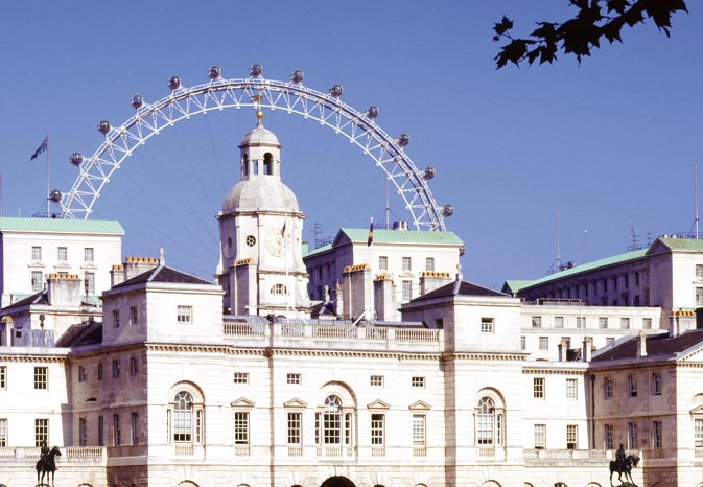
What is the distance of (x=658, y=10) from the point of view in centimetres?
2382

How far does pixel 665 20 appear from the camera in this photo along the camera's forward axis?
23.8 meters

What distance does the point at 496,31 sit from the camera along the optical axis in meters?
24.6

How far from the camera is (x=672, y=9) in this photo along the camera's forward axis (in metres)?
23.9
